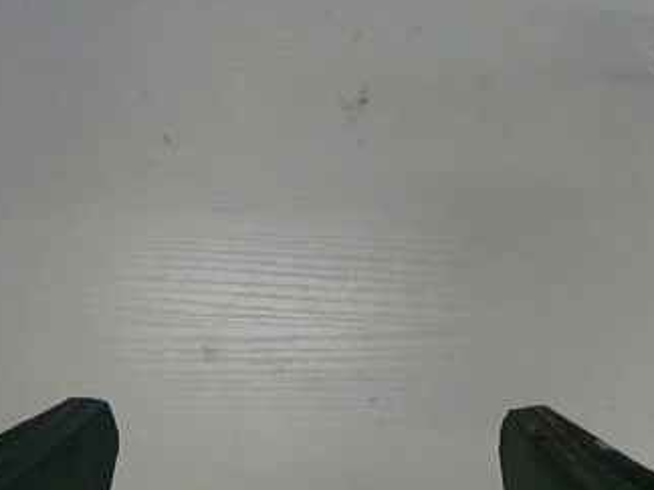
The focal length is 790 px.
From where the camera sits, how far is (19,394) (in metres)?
0.339

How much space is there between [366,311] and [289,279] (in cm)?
3.7

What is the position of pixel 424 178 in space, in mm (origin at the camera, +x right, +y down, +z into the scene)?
(45, -30, 369)

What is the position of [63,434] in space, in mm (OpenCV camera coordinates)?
(-40, 29, 119)

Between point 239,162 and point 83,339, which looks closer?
point 83,339

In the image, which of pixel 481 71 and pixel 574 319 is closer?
pixel 574 319

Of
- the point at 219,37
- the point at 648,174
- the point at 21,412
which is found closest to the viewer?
the point at 21,412

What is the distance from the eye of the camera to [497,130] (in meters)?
0.376

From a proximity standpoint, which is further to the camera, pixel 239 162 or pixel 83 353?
pixel 239 162

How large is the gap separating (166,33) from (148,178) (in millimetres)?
77

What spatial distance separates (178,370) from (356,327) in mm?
80

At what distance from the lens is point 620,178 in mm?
366

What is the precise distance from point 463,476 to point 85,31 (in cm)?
27.9

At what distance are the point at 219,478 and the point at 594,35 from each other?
27.4 cm

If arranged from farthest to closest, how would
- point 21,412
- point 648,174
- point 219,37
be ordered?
point 219,37 → point 648,174 → point 21,412

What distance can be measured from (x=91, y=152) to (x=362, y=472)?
195 mm

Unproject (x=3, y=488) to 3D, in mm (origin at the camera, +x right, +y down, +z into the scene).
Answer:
(-40, 30, 95)

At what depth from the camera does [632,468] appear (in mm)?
105

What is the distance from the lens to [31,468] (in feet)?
0.342

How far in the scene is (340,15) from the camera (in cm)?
40.0

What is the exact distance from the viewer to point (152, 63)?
39.4cm

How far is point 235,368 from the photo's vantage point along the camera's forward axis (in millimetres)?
341

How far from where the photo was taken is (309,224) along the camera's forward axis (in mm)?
363
